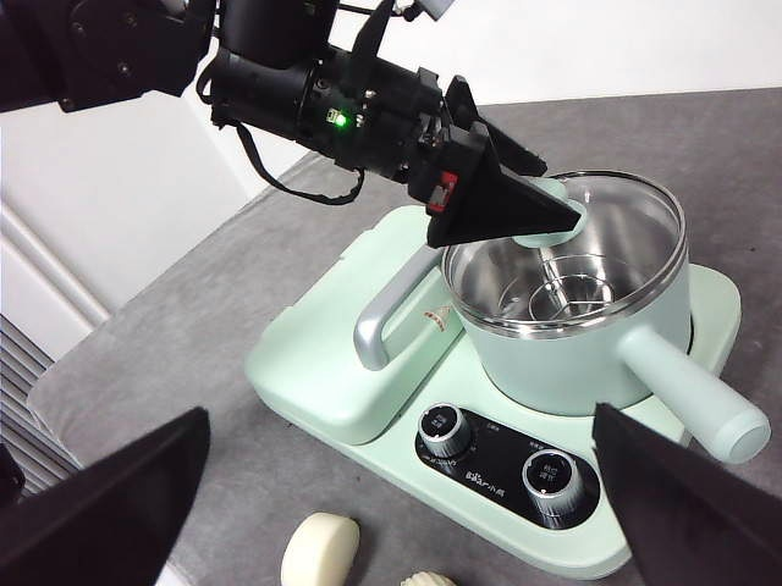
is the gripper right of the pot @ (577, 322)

No.

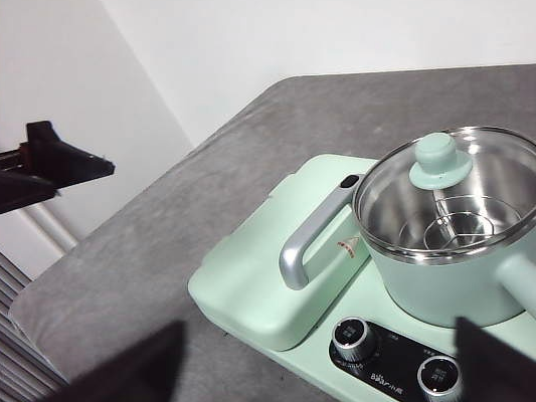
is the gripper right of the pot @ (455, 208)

No.

